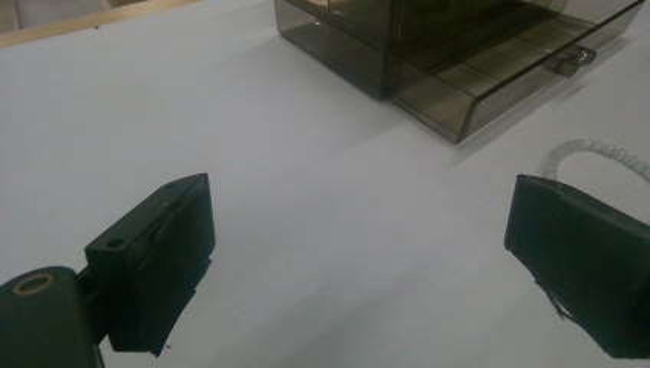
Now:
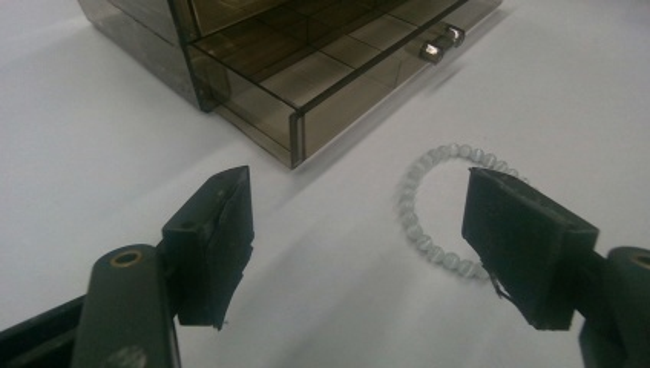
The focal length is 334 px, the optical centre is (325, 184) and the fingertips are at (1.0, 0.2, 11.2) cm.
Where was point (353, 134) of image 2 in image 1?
[498, 125]
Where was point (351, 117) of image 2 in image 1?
[499, 112]
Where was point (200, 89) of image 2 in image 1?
[383, 82]
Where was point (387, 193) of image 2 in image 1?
[532, 168]
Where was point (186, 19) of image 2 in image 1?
[393, 31]
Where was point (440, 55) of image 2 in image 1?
[574, 71]
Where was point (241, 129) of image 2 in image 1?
[412, 114]
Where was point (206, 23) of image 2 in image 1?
[401, 35]
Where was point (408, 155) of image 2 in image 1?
[547, 144]
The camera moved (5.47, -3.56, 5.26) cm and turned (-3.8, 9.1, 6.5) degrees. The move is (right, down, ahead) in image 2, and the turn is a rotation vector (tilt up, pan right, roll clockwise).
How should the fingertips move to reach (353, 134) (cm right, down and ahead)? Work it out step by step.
Match in image 1: (498, 125)
Lens distortion: small
Without the rotation = (498, 125) rotated by (3.8, -9.1, -6.5) degrees = (429, 91)
Parallax in x = 429 - 353 = 76 px
Pixels from centre = 429 - 325 = 104 px
Depth = (focal length * move right - pixels from centre * move ahead) / parallax = (334 * 5.47 - 104 * 5.26) / 76 = (1826.98 - 547.04) / 76 = 1279.94 / 76 = 16.8 cm
Right of the camera = (x - centre x) * depth / focal length = (353 - 325) * 16.8 / 334 = 1.4 cm
Down from the camera = (y - centre y) * depth / focal length = (134 - 184) * 16.8 / 334 = -2.5 cm
From the fingertips = (right, down, depth) - fingertips = (1.4, -2.5, 16.8) - (1.0, 0.2, 11.2) = (0.4, -2.7, 5.6) cm
Between the fingers? no
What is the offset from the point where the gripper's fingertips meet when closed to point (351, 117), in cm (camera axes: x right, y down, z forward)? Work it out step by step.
Match in image 1: (499, 112)
Lens distortion: small
Without the rotation = (499, 112) rotated by (3.8, -9.1, -6.5) degrees = (429, 78)
Parallax in x = 429 - 351 = 78 px
Pixels from centre = 429 - 325 = 104 px
Depth = (focal length * move right - pixels from centre * move ahead) / parallax = (334 * 5.47 - 104 * 5.26) / 78 = (1826.98 - 547.04) / 78 = 1279.94 / 78 = 16.4 cm
Right of the camera = (x - centre x) * depth / focal length = (351 - 325) * 16.4 / 334 = 1.3 cm
Down from the camera = (y - centre y) * depth / focal length = (117 - 184) * 16.4 / 334 = -3.3 cm
From the fingertips = (right, down, depth) - fingertips = (1.3, -3.3, 16.4) - (1.0, 0.2, 11.2) = (0.3, -3.5, 5.2) cm
Between the fingers? no
